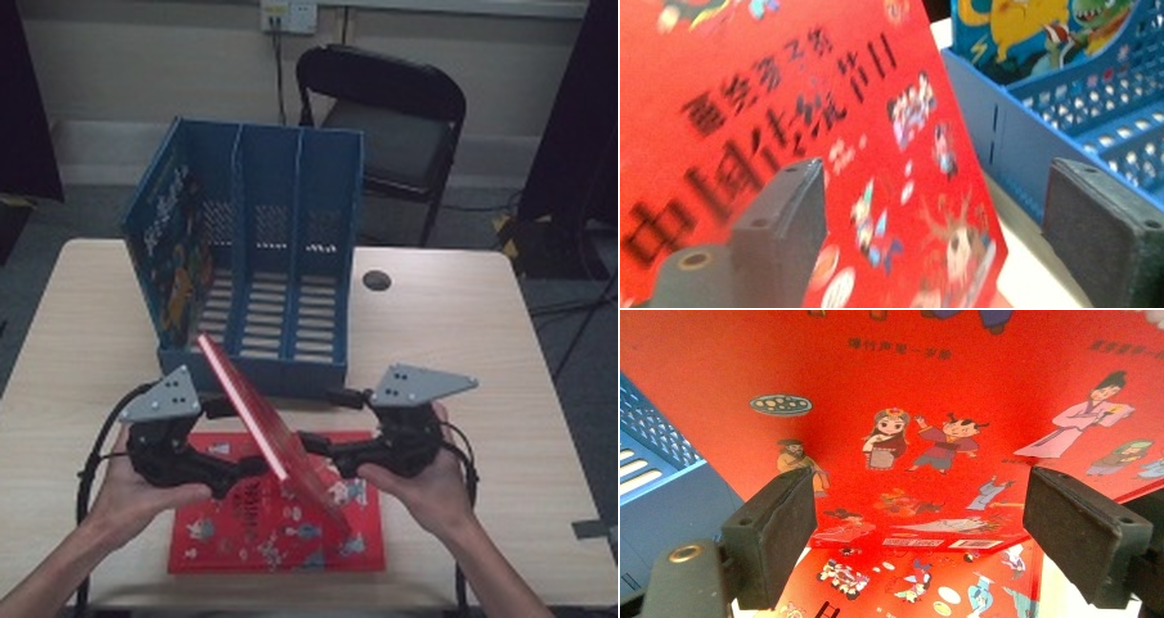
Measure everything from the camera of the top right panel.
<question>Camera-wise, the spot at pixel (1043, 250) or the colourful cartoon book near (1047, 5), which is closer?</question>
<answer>spot at pixel (1043, 250)</answer>
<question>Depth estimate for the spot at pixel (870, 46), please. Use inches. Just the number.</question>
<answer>6.4</answer>
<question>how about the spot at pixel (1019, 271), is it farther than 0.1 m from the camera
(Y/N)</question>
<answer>Y</answer>
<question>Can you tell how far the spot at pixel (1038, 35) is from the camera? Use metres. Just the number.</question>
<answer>0.344</answer>
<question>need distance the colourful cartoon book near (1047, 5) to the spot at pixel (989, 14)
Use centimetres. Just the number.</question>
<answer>6.1</answer>
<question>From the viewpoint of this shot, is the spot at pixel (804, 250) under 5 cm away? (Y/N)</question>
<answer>N</answer>
